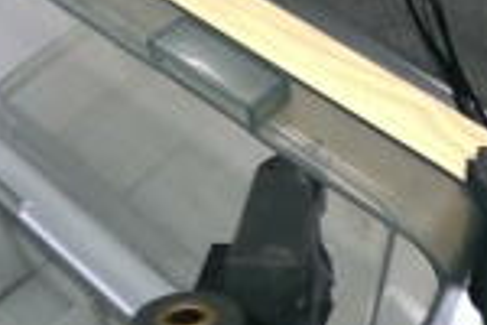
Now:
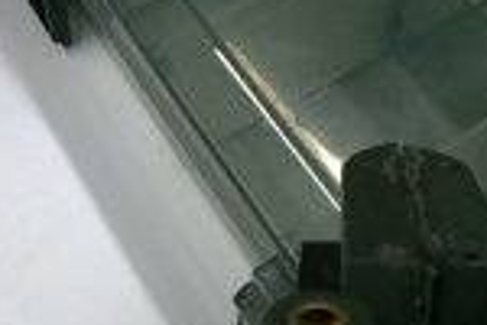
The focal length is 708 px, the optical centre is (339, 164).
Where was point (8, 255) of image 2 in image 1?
out of view
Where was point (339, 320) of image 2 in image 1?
on the gripper
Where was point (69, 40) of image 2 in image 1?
out of view
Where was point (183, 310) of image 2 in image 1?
out of view
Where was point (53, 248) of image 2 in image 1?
out of view
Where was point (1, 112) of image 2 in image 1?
out of view
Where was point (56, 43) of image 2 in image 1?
out of view
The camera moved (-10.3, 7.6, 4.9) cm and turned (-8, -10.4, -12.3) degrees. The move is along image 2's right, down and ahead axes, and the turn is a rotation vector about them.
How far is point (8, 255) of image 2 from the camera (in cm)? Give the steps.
In image 1: out of view, so can't triangulate
Depth ≈ 15.8 cm
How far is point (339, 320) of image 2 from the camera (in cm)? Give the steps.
In image 1: it moves with the camera, so can't triangulate
Depth ≈ 7.2 cm
